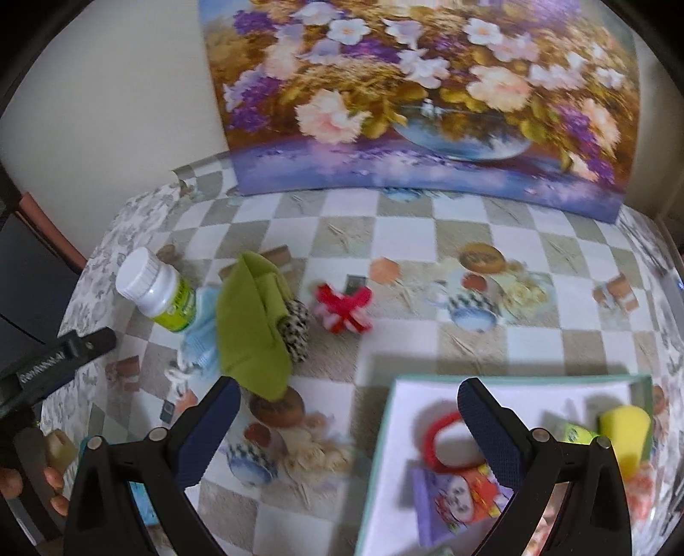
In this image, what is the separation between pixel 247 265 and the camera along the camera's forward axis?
0.655 ft

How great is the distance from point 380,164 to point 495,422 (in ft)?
0.97

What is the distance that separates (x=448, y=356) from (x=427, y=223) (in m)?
0.15

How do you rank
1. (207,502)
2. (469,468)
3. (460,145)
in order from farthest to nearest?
1. (460,145)
2. (207,502)
3. (469,468)

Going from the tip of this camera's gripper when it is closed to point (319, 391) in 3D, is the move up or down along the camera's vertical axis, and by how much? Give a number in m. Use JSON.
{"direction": "down", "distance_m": 0.039}

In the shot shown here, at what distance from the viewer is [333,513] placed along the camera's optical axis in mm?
158

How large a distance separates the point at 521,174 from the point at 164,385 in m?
0.49

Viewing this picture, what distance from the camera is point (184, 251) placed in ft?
1.06

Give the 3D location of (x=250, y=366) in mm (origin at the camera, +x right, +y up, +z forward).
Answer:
(-77, -52, 196)

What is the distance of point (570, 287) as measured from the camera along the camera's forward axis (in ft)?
0.68

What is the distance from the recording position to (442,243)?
0.26 meters

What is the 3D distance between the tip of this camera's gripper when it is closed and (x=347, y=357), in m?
0.09

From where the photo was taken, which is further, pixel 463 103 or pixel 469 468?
pixel 463 103

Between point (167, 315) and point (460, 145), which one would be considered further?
point (460, 145)

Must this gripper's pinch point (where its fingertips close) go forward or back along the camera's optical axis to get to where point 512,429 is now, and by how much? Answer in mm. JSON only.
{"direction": "back", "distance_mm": 65}

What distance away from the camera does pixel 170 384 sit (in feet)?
0.76

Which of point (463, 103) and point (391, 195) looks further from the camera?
point (391, 195)

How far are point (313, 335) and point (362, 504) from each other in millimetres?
153

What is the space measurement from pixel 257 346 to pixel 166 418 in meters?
0.15

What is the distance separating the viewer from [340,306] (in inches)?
8.55

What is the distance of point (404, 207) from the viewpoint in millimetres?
286

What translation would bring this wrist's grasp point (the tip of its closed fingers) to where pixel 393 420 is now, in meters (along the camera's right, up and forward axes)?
(0.035, -0.055, 0.055)

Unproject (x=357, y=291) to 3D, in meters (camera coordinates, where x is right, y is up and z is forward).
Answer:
(0.010, 0.009, 0.245)

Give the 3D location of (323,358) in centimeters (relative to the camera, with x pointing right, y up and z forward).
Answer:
(-2.0, -4.9, 22.2)

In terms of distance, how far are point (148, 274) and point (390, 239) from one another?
0.785 feet

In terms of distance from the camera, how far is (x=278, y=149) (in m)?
0.29

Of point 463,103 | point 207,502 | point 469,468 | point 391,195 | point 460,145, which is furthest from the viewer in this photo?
point 391,195
